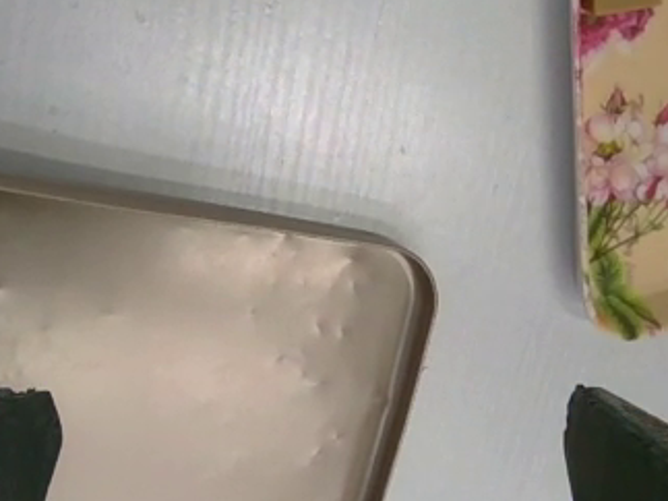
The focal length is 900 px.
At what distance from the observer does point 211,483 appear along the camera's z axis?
308mm

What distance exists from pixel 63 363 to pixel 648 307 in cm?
21.2

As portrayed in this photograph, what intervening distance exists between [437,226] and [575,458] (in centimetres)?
17.3

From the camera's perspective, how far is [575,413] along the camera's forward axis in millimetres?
145

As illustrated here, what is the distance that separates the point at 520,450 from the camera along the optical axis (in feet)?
1.147

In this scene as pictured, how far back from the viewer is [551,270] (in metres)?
0.330

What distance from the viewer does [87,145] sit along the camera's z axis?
0.874ft

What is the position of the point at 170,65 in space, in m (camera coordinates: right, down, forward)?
(-0.049, -0.055, 0.268)

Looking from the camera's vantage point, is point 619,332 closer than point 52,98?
No

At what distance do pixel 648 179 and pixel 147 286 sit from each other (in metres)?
0.182

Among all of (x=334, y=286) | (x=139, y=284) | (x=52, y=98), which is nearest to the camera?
(x=52, y=98)

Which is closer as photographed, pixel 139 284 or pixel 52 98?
pixel 52 98

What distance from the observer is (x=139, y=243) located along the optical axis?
27.7 centimetres

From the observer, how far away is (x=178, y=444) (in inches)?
11.81

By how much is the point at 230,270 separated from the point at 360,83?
72mm

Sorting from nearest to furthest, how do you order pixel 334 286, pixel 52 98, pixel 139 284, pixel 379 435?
pixel 52 98 → pixel 139 284 → pixel 334 286 → pixel 379 435

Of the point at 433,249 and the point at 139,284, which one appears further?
the point at 433,249

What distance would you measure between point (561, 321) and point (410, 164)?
8.9 centimetres

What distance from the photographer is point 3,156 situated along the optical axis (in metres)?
0.260

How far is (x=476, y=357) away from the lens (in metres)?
0.331

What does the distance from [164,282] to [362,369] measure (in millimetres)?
78

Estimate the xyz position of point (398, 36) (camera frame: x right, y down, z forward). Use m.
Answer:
(0.020, -0.067, 0.287)

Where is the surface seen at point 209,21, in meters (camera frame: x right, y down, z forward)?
(-0.037, -0.067, 0.268)
